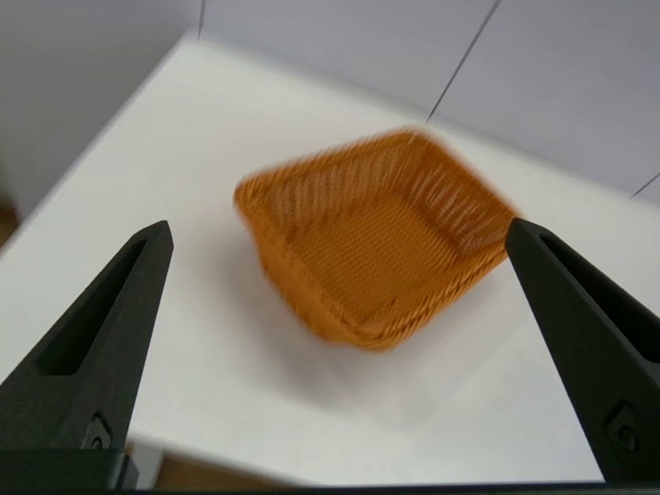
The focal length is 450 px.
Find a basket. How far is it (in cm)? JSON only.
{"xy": [375, 235], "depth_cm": 52.8}
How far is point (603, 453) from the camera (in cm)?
8.4
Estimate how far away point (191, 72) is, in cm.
60.2
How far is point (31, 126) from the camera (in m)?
0.936
